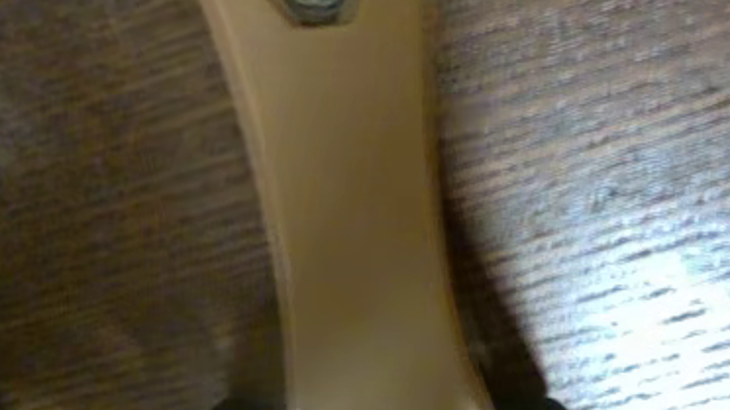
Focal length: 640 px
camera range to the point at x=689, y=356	9.2 cm
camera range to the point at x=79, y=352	9.4 cm
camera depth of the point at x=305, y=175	7.9 cm
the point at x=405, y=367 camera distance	8.6 cm
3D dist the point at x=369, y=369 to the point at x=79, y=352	4.3 cm
